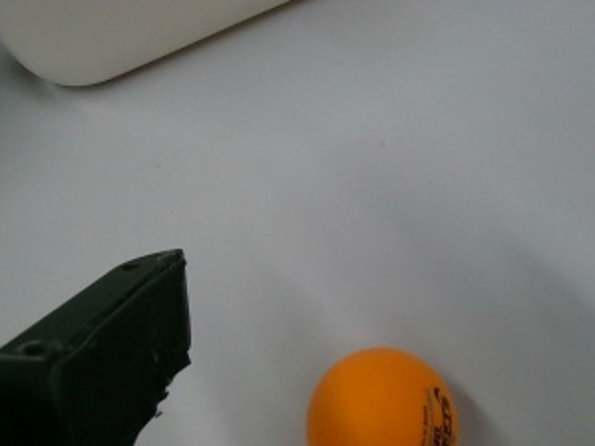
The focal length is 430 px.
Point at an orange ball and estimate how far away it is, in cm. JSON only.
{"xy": [383, 411], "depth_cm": 10.2}
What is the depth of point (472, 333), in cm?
14.9
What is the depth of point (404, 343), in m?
0.148
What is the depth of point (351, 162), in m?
0.197
